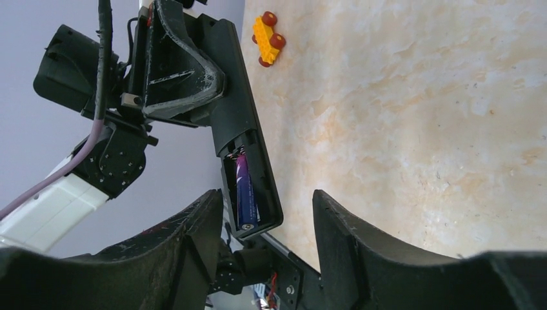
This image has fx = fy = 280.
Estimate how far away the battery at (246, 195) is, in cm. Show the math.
True size ≈ 4.2 cm
Opposite edges: (245, 154), (247, 229)
Size in pixels = √((247 − 245)² + (229 − 154)²) = 75 px
Depth = focal length × true size ÷ size in pixels = 280 × 4.2 ÷ 75 = 15.7 cm
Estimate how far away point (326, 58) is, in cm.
41.6
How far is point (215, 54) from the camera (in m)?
0.194
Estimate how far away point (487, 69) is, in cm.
23.9
